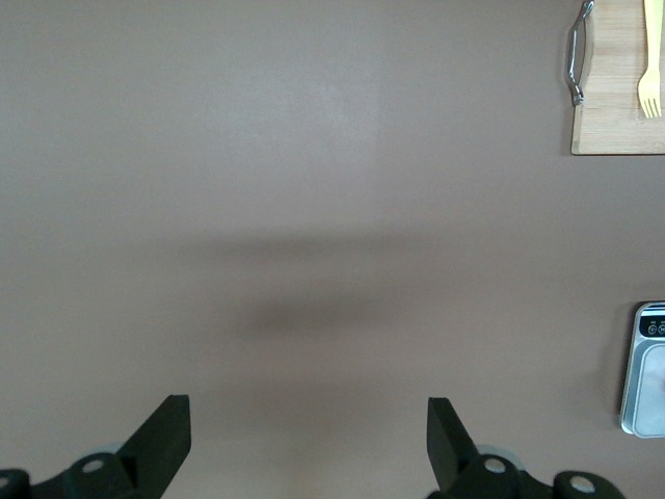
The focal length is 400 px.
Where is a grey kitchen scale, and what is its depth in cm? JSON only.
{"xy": [642, 408], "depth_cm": 56.3}
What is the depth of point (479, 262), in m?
0.536
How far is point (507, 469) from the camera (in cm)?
10.1
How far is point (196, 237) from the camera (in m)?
0.505
